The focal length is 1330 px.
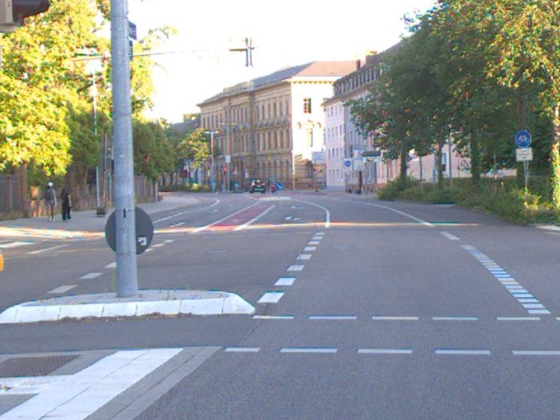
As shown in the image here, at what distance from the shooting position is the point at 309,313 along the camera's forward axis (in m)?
15.6

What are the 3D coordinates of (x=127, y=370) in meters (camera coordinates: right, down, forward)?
(-1.22, 1.23, 10.97)

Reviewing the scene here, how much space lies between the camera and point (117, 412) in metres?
8.96

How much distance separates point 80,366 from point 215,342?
1764mm

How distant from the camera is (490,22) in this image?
4501cm

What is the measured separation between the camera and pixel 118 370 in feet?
36.0

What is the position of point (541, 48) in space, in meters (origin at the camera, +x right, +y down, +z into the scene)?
(8.48, -5.03, 42.52)

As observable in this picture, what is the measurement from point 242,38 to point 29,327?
27.2 meters

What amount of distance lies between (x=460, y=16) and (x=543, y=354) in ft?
103

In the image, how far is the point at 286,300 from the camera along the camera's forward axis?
1737 centimetres

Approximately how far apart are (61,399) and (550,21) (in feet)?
111

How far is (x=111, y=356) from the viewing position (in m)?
11.9

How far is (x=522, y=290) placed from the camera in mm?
18457

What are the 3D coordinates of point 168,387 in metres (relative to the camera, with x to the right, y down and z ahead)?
(-0.81, 1.25, 9.96)

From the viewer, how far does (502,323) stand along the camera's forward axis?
14.3 metres

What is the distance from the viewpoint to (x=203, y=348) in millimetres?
12180
